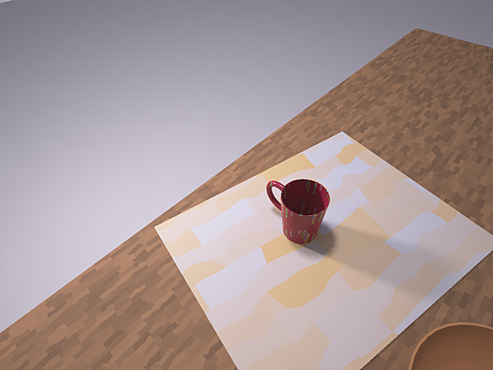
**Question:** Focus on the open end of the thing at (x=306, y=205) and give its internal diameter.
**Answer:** 7.2 cm

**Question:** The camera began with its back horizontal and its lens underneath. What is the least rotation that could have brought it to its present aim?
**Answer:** 43°

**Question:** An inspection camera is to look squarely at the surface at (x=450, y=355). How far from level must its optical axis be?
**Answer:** 47°

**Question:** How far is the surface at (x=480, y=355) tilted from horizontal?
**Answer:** 43°

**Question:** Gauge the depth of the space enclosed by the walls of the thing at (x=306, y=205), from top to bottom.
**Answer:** 8.2 cm

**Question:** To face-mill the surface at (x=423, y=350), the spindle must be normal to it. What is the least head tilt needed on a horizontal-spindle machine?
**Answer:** 27°

